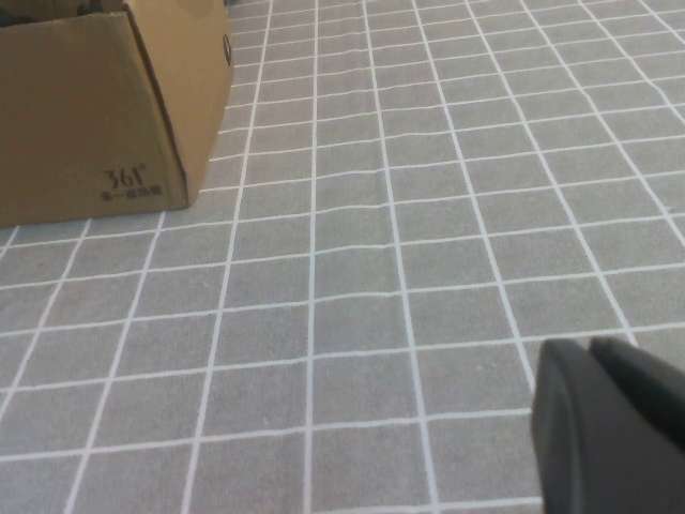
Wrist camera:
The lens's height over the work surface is 0.227 meters.
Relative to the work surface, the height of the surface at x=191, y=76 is 0.059 meters.
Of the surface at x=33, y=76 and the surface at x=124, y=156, the surface at x=33, y=76 is higher.
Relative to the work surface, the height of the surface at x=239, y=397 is 0.000 meters.
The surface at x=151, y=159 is 0.038 meters above the work surface.
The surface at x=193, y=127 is 0.035 meters above the work surface.
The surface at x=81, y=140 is 0.055 meters above the work surface.
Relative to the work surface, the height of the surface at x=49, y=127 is 0.066 meters.
